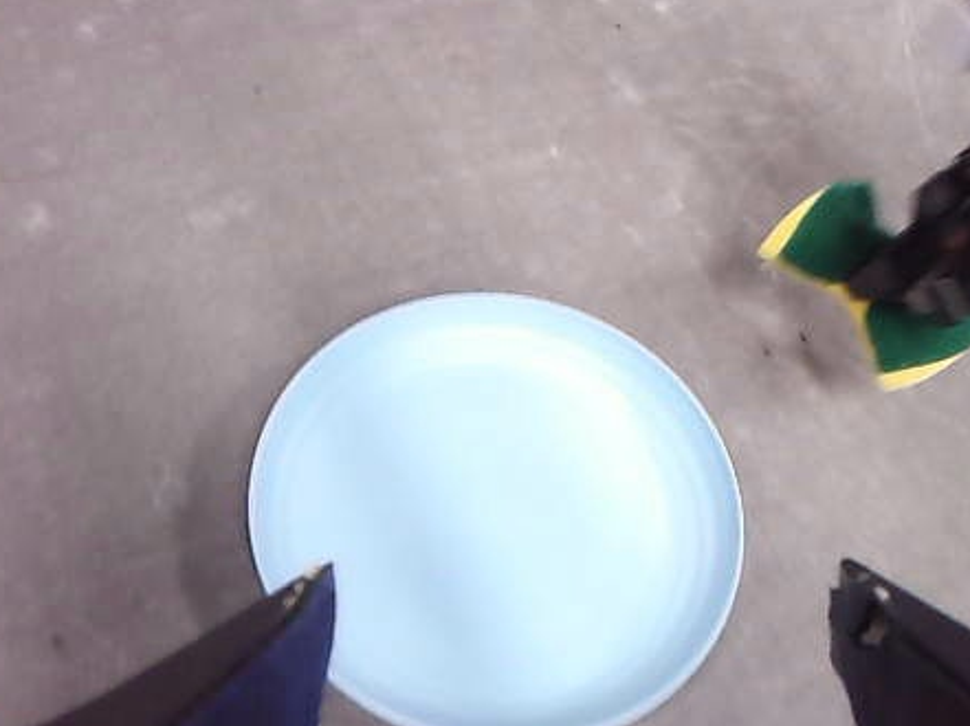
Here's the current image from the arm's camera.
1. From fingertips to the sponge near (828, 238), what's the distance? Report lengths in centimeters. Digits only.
37.6
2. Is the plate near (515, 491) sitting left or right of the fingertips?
left
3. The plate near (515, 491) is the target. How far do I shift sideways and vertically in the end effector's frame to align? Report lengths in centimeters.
3.0 to the left, 11.7 down
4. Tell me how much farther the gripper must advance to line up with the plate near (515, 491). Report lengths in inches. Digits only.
10.7
